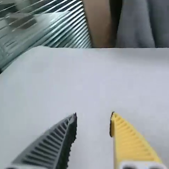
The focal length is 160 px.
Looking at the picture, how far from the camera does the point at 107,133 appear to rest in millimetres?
272

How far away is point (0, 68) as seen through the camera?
0.530 m

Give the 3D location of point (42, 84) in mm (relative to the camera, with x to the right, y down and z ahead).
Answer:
(-111, 1, 420)

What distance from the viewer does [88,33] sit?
3.329 ft

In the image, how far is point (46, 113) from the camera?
33.6 cm

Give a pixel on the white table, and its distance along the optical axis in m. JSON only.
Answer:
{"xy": [134, 81], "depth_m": 0.357}

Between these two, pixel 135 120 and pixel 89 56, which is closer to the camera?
pixel 135 120

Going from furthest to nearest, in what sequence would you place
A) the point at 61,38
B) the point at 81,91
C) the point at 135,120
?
1. the point at 61,38
2. the point at 81,91
3. the point at 135,120

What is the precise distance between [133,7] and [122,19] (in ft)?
0.155

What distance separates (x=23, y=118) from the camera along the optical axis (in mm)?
338

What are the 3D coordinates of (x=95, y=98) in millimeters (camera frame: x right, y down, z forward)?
(23, 31, 341)

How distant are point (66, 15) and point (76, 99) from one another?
0.620 meters

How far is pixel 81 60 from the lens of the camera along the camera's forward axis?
47.8 cm

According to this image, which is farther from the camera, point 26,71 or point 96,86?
point 26,71

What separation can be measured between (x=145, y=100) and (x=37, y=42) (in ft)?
1.760

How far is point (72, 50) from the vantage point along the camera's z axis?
0.544m

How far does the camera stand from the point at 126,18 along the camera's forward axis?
446 millimetres

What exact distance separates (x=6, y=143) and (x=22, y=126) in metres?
0.039
